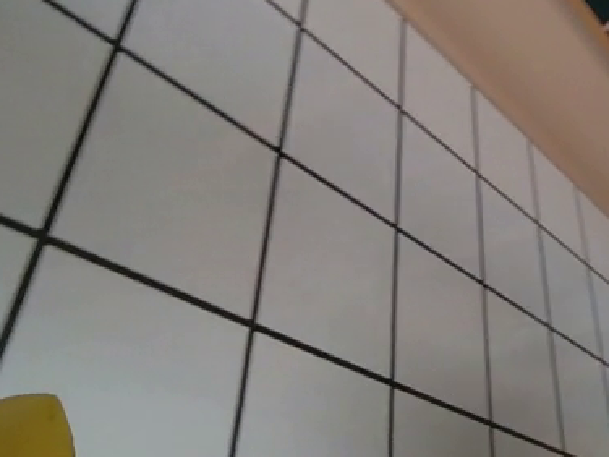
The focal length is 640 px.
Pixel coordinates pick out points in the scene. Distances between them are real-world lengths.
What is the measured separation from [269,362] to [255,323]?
19 millimetres

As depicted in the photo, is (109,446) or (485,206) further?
(485,206)

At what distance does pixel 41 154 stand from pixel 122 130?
0.129 ft

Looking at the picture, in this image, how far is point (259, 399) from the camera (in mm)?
291

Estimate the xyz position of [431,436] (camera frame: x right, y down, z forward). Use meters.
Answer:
(0.073, 0.118, 0.365)

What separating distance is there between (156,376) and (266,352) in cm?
5.8

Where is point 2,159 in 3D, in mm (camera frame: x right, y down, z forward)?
(-109, -25, 245)

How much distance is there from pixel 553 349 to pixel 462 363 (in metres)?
0.140

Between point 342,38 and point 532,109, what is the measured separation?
10.93 inches

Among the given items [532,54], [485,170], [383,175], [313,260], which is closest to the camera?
[313,260]

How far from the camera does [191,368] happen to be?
0.892 ft

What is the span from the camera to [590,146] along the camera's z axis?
0.667 metres

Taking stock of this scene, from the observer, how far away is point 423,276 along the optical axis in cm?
41.1

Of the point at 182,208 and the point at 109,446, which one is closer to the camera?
the point at 109,446

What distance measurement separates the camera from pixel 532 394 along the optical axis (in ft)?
1.513

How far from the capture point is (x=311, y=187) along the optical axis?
1.188ft

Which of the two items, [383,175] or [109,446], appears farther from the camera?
[383,175]

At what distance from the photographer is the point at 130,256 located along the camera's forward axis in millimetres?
269

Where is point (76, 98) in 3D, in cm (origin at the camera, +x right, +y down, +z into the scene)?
(-9.4, -5.4, 27.4)

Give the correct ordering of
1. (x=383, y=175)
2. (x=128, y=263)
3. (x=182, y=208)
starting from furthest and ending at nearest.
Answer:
(x=383, y=175)
(x=182, y=208)
(x=128, y=263)

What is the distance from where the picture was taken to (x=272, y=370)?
301 millimetres

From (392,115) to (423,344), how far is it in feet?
0.529

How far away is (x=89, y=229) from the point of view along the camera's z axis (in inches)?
10.24
